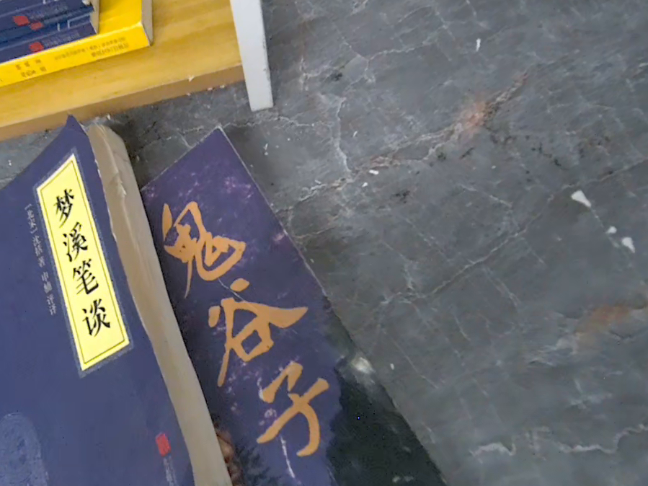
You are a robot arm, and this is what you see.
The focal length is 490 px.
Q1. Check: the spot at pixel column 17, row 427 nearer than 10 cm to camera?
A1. Nope.

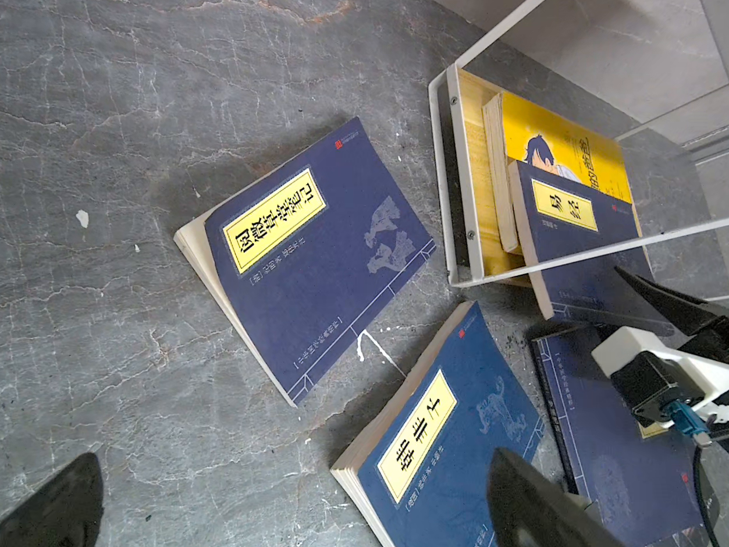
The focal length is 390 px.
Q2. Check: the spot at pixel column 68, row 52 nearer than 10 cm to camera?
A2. Nope.

